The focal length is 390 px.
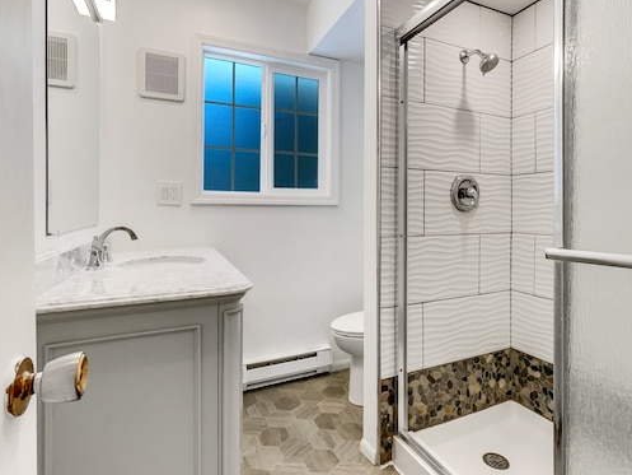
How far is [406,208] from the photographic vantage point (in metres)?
1.69

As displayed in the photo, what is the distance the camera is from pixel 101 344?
102 centimetres

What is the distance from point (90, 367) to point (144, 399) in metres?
0.16

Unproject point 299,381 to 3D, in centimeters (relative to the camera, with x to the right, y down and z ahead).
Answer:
(-10, 97, 259)

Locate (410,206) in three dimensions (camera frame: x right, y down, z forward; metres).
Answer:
(0.42, -0.13, 1.72)

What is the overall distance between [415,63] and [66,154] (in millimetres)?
1456

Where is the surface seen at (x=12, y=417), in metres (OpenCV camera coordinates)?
(-0.36, 0.21, 0.48)

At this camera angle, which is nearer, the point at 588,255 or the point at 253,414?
the point at 588,255

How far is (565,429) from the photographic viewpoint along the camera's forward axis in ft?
3.10

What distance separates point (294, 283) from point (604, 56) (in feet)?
6.78

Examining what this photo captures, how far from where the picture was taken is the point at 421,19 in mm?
1564

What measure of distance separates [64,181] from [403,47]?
1.44m

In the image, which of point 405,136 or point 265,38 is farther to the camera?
point 265,38

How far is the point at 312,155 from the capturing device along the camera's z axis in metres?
2.78

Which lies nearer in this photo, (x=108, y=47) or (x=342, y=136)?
(x=108, y=47)

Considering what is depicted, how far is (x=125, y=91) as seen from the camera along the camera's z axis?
2.20 meters

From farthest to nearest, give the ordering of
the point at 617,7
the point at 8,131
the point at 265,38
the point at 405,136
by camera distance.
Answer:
the point at 265,38 → the point at 405,136 → the point at 617,7 → the point at 8,131

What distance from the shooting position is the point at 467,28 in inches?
75.5

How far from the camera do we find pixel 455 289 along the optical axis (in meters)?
1.87

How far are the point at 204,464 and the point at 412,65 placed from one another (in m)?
1.71

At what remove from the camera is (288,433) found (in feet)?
6.45

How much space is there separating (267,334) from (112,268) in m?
1.16

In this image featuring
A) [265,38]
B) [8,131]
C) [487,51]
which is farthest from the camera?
[265,38]
